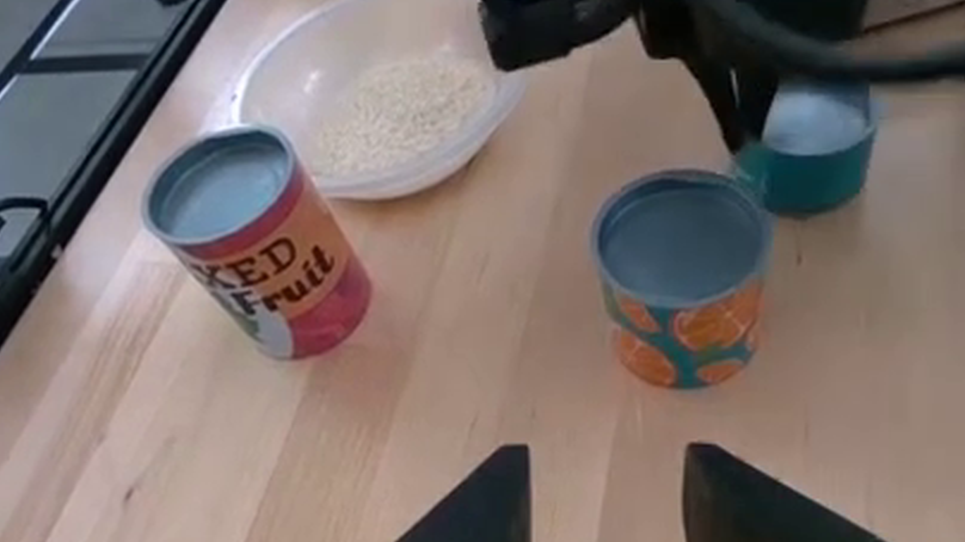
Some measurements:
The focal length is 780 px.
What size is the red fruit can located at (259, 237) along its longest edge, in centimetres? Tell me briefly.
Estimated 10.1 centimetres.
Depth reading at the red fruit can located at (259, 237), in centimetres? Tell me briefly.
Looks like 29.6 centimetres.
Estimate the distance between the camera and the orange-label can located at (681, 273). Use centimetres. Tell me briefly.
I'd say 27.7 centimetres.
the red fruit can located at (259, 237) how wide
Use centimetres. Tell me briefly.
6.0 centimetres or so.
